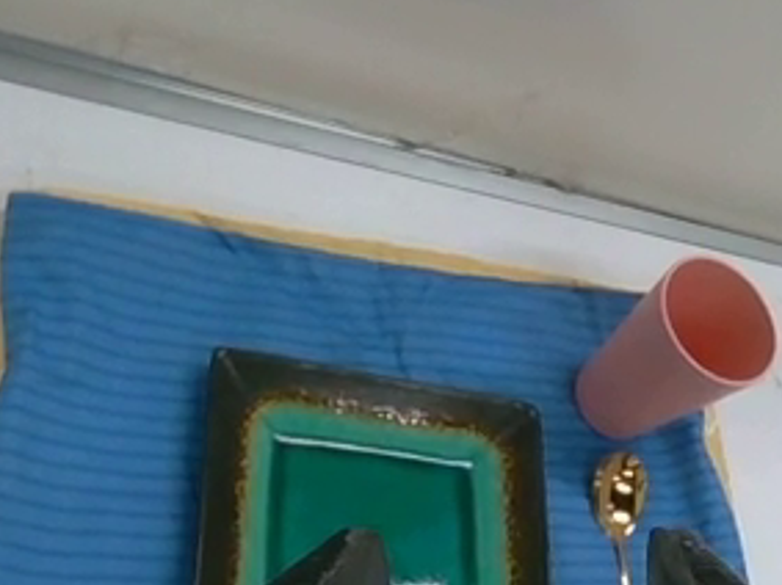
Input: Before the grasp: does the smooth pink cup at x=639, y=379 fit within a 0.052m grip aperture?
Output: no
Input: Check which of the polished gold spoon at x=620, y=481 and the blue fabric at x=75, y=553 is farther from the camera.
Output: the polished gold spoon
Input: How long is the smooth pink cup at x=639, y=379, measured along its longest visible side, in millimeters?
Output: 134mm
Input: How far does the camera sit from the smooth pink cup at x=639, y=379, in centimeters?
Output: 67.0cm
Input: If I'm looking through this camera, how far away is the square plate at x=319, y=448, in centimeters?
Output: 62.2cm
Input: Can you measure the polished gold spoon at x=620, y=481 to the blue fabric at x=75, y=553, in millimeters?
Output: 331mm
